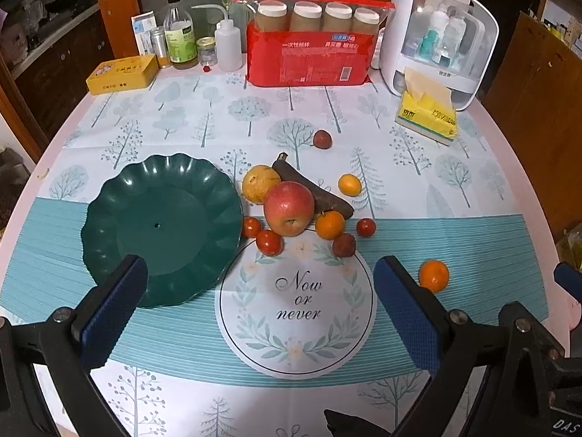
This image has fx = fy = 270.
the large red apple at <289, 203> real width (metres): 0.063
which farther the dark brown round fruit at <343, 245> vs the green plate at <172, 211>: green plate
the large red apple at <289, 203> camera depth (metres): 0.321
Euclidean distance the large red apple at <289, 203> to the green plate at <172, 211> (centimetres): 17.2
